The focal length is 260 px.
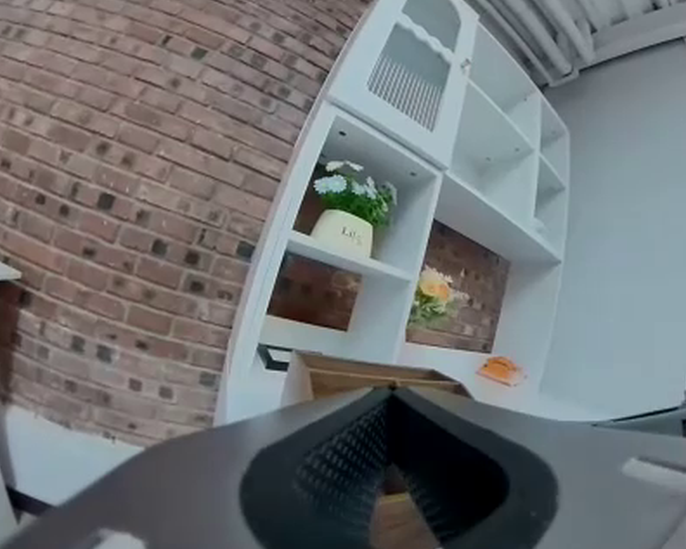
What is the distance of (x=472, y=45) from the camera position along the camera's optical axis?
0.54 m

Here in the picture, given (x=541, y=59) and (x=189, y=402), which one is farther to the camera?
(x=541, y=59)

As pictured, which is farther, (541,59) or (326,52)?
(541,59)

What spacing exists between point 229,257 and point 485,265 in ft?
3.35

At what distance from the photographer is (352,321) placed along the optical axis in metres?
0.69

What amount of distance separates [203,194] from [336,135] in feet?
1.24

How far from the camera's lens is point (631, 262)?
0.75 metres

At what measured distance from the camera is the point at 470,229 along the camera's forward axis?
2.720 feet

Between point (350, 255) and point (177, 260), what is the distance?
0.46 meters

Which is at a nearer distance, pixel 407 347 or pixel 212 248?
pixel 212 248

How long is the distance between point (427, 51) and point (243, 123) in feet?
1.70

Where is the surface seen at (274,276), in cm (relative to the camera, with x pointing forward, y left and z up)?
(41.2, 10.7, -0.3)

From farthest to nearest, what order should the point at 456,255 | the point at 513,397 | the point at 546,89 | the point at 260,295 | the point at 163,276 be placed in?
the point at 546,89, the point at 456,255, the point at 513,397, the point at 163,276, the point at 260,295

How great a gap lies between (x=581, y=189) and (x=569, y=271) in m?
0.52

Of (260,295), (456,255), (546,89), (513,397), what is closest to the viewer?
(260,295)

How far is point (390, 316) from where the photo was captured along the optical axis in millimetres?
546

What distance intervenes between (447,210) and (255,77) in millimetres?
703

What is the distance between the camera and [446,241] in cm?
95.6

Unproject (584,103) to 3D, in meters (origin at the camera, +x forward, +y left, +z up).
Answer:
(1.020, -1.484, 1.098)

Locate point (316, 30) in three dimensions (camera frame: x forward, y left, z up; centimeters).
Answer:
(69.3, 12.7, 82.2)

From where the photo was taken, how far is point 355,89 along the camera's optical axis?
42.8 centimetres

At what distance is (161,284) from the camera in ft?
2.00

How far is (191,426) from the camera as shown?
2.109 ft
